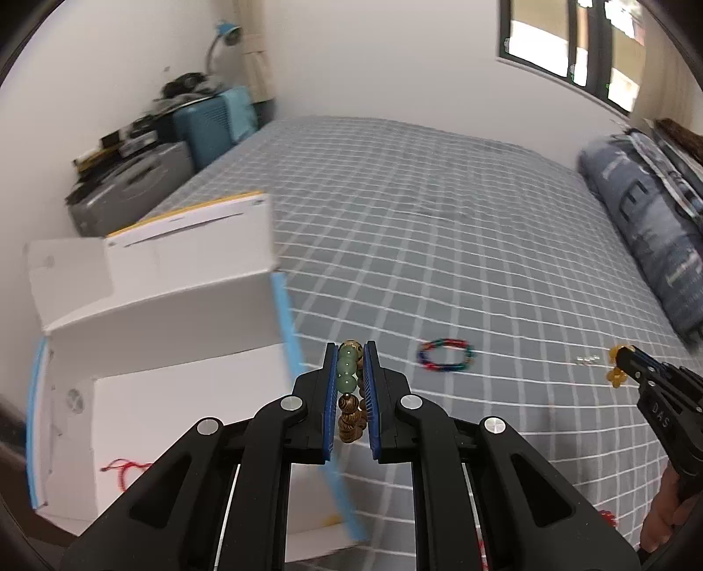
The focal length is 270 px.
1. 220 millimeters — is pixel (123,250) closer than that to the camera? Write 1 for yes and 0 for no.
0
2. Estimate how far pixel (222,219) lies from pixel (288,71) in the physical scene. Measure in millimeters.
960 millimeters.
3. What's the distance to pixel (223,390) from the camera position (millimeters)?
271 millimeters.
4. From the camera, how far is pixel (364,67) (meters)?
0.813 meters.
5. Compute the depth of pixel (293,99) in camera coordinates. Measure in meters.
0.983 meters.
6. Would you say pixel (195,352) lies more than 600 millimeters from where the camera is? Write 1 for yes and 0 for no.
0
